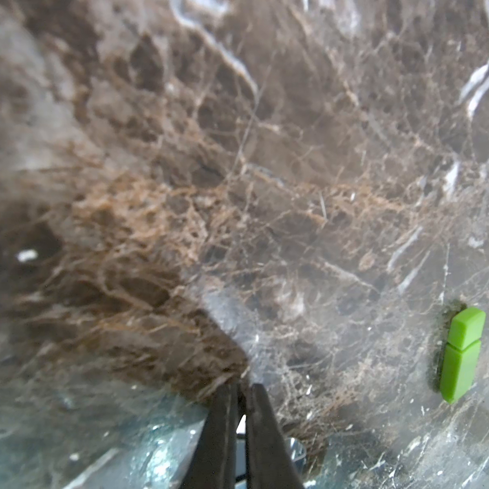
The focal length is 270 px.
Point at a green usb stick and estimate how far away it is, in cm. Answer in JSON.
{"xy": [461, 352], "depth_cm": 15.4}
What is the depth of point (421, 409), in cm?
17.2
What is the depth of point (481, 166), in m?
0.127
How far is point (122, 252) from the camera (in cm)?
6.9
